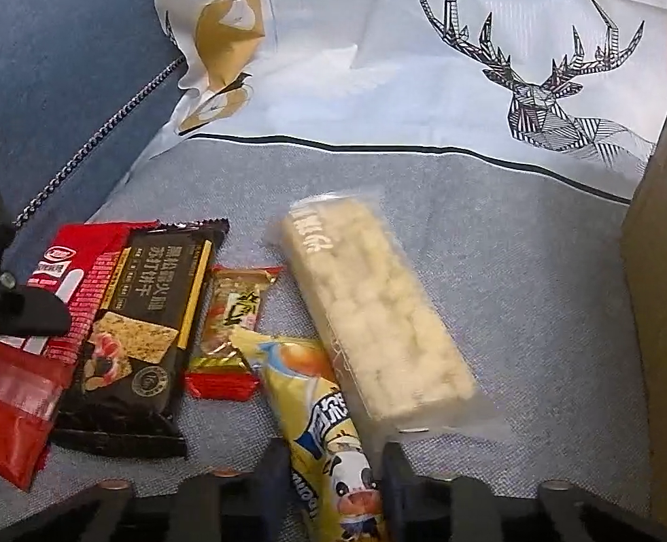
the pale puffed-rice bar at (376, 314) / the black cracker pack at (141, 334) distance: 0.091 meters
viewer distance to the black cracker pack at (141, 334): 0.188 meters
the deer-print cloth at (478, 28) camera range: 0.366 meters
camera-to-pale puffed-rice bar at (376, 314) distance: 0.177 meters
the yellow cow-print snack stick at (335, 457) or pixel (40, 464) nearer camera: The yellow cow-print snack stick at (335, 457)
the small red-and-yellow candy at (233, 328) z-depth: 0.191 meters
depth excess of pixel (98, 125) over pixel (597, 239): 0.057 meters
